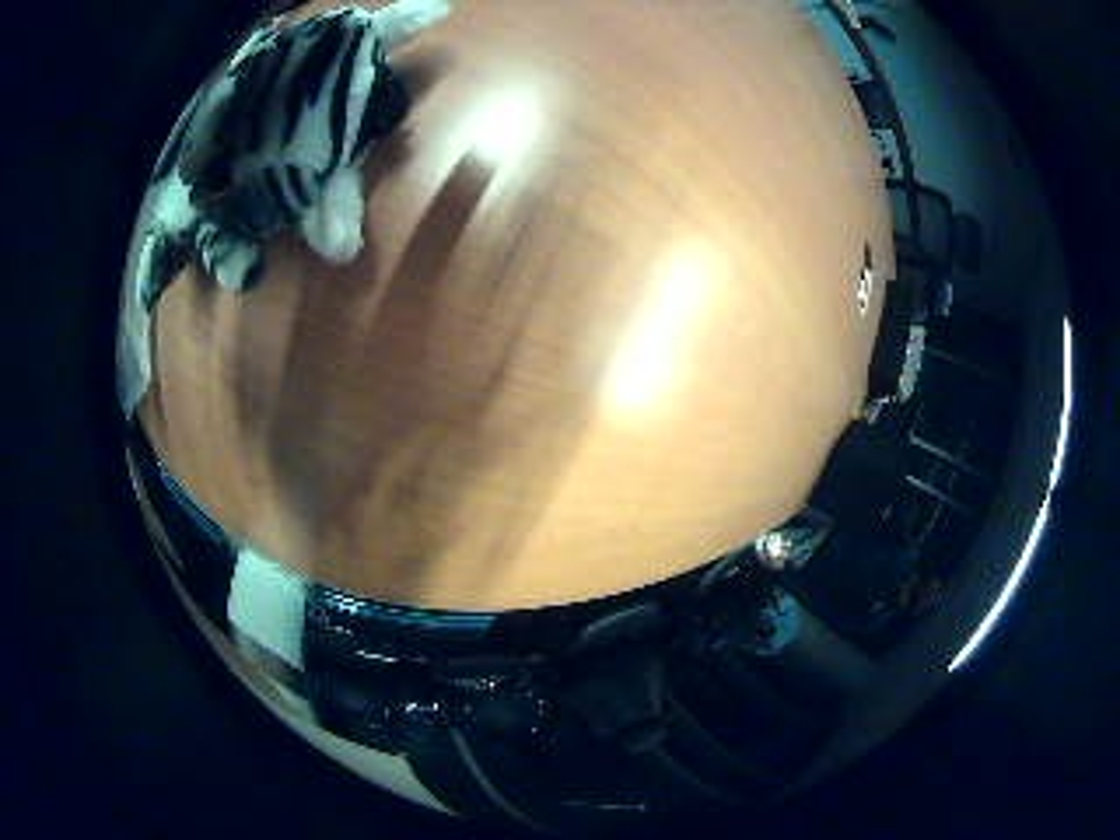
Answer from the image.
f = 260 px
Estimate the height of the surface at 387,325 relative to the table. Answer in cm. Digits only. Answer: 0.0
